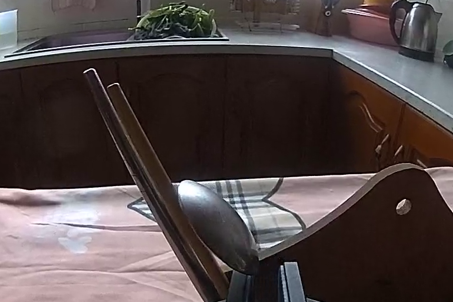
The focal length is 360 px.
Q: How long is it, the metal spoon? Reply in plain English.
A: It comes to about 0.036 meters.
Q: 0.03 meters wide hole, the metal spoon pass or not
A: Yep
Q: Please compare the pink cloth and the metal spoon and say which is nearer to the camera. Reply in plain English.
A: The nearer one is the metal spoon.
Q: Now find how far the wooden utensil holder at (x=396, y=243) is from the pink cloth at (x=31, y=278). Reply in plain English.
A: Best guess: 0.313 meters.
